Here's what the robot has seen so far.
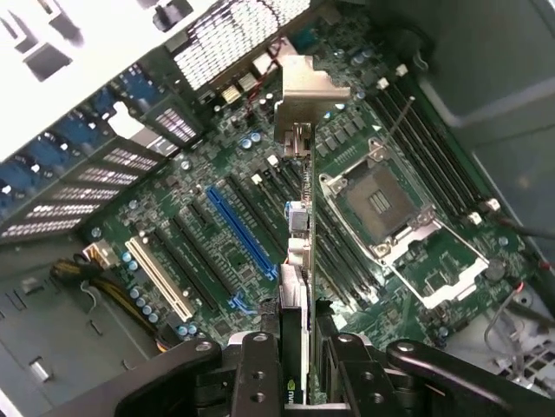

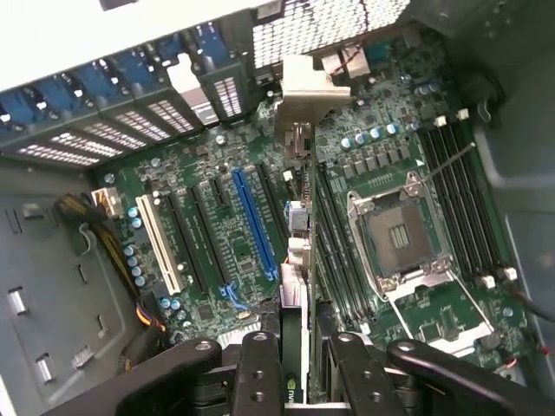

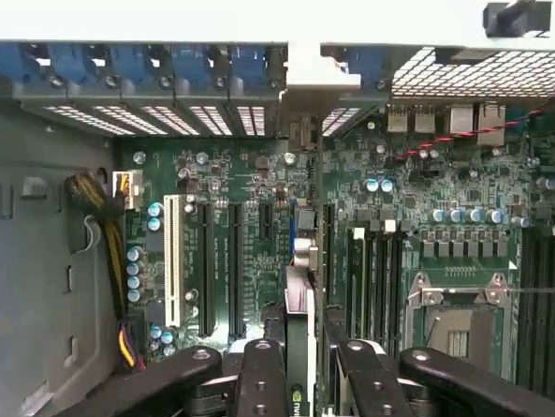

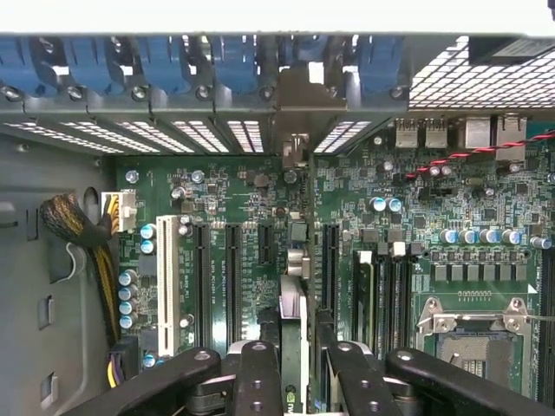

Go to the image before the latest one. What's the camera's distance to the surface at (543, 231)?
24 cm.

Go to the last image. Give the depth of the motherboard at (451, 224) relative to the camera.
Roughly 22 cm.

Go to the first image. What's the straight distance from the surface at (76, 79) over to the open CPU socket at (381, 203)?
That's roughly 25 cm.

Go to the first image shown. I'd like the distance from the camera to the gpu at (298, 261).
Somewhere near 15 cm.

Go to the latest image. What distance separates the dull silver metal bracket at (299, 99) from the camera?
I'd say 11 cm.

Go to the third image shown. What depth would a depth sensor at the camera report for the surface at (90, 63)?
Its depth is about 13 cm.

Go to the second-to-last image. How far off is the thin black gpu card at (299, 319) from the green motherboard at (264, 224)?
I get 12 cm.

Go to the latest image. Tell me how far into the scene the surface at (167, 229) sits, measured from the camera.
Close to 20 cm.

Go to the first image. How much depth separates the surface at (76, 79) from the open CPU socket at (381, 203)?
Something like 16 cm.

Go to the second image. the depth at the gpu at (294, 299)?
The depth is 14 cm.

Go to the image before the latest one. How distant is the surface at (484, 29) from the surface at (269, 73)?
About 7 cm.

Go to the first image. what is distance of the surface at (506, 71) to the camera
Roughly 22 cm.

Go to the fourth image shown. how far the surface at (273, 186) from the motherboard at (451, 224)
Around 12 cm.

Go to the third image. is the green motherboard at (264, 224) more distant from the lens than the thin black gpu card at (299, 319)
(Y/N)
Y

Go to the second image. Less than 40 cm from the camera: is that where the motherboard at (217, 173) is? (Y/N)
Y

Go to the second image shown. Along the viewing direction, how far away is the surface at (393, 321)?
Its depth is about 30 cm.

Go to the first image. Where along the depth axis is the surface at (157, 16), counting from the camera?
15 cm or so.

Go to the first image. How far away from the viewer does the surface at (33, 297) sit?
Approximately 22 cm.

